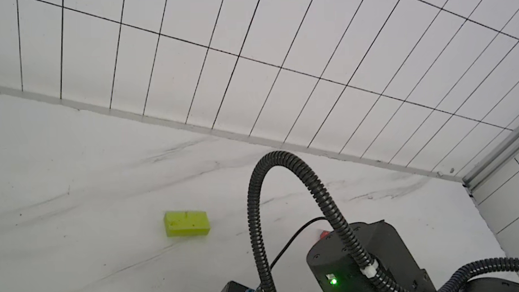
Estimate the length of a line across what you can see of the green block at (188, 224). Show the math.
True size ≈ 6.3 cm
Edges: (164, 224), (209, 224)
Size in pixels = 209 - 164 = 45 px
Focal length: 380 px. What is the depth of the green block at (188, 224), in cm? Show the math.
Depth = focal length × true size / size in pixels = 380 × 6.3 / 45 = 53.2 cm
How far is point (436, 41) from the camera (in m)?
0.644
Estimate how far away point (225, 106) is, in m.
0.678
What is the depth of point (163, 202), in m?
0.546
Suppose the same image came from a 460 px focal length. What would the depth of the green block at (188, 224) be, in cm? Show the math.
Depth = focal length × true size / size in pixels = 460 × 6.3 / 45 = 64.4 cm
